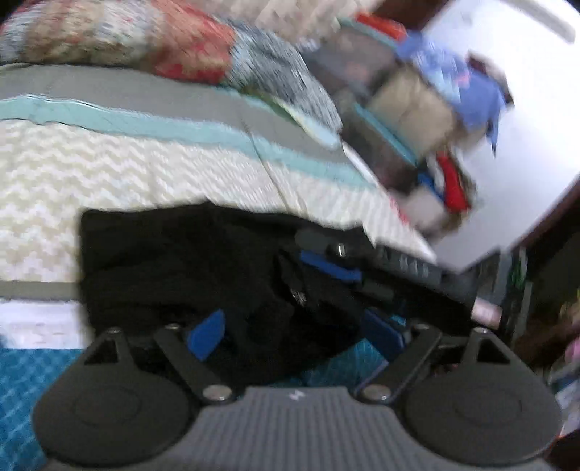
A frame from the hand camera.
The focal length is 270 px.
Guess how far the cream zigzag bedspread near (109, 174) is from the lens. [centimeters] Answer in a sentence.
From the lens, the cream zigzag bedspread near (109, 174) is about 26.9 cm away.
Along the viewing direction, how far away is the surface at (139, 174) (centimeters)? Answer in a sentence.
The camera's distance to the surface at (139, 174) comes out to 30.1 cm.
What's the camera depth reading for the surface at (185, 58) (centimeters)? Answer in a sentence.
Seen from the camera, the surface at (185, 58) lies at a depth of 50.3 cm.
What's the depth to the surface at (171, 353) (centimeters)? Answer in a sentence.
The surface at (171, 353) appears at a camera distance of 7.2 cm.
What's the z-distance of the surface at (199, 390) from the camera (centimeters)? Answer in a sentence.
Along the camera's viewing axis, the surface at (199, 390) is 6.0 cm out.
Is the surface at (176, 344) less than 4 cm away from where the picture was taken? (yes/no)
no
